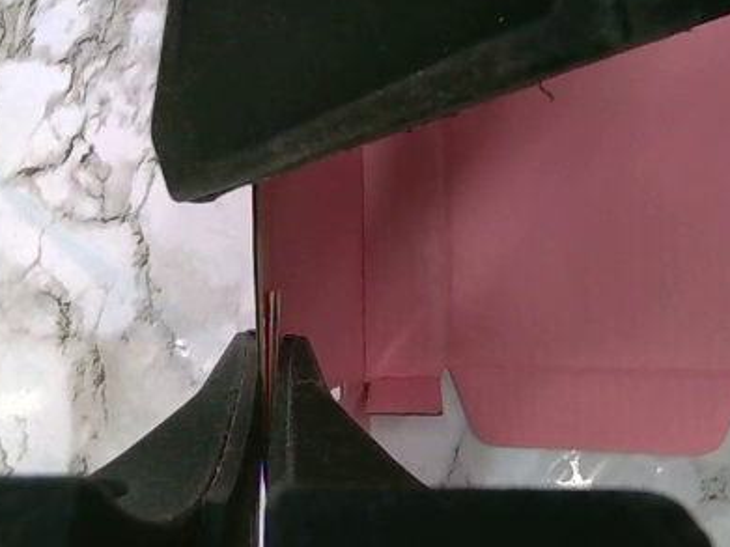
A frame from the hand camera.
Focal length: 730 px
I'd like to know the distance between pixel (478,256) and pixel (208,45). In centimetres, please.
approximately 13.3 centimetres
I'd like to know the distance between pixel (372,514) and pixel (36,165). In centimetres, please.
approximately 23.4 centimetres
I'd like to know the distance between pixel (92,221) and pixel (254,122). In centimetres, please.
approximately 15.4 centimetres
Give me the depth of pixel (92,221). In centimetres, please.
approximately 23.1 centimetres
